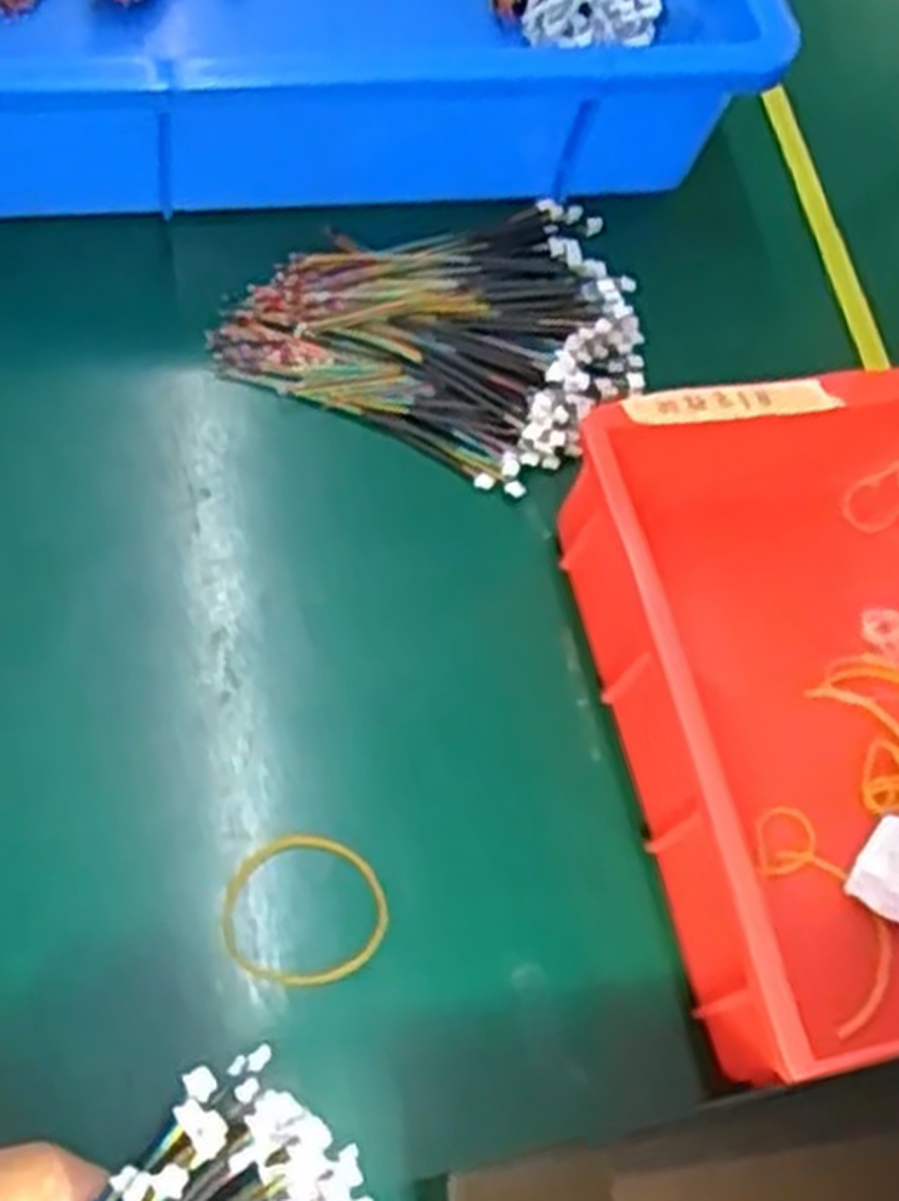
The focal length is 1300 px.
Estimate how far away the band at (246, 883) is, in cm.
37.2
